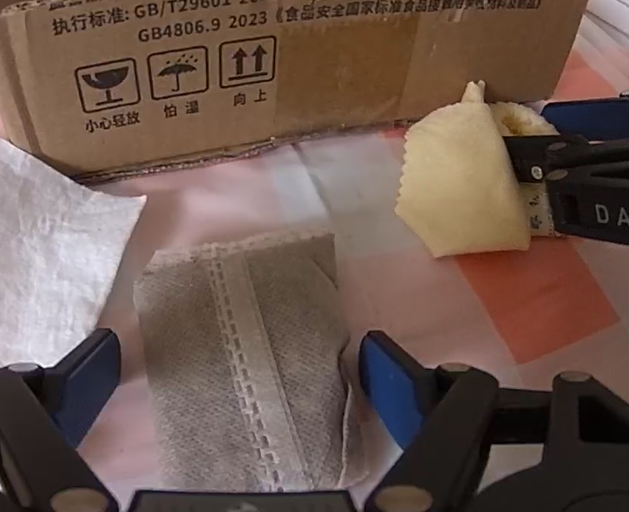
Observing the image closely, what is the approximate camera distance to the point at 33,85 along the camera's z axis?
0.496ft

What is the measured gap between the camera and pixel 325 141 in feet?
0.73

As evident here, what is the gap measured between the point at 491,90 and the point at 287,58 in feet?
0.34

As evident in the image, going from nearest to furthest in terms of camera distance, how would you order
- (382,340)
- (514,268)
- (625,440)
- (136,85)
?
(625,440) < (382,340) < (136,85) < (514,268)

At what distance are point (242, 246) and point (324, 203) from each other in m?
0.05

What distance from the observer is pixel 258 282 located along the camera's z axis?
0.507 feet

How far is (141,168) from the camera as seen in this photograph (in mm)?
198

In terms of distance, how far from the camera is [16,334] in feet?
0.48

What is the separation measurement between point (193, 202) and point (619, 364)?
0.17 meters

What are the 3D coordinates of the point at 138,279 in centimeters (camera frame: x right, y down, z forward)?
(-5.4, 0.8, 16.4)

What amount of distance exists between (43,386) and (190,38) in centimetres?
11.6

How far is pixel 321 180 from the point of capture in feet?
0.69

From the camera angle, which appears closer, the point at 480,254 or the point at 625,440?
the point at 625,440

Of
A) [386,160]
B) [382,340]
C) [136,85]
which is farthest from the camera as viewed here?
[386,160]

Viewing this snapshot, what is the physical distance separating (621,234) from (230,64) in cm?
13.5

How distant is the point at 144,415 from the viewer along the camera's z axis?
145 millimetres

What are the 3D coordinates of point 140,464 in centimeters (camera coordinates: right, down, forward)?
(-4.5, 5.7, 13.6)

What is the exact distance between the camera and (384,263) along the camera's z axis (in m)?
0.19

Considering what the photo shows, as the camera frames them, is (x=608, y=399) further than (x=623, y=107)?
No

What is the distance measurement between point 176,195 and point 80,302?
5.7 centimetres

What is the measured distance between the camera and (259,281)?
0.15m

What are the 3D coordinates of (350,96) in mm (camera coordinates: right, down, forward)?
(15, -61, 207)

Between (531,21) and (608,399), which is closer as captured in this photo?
(608,399)
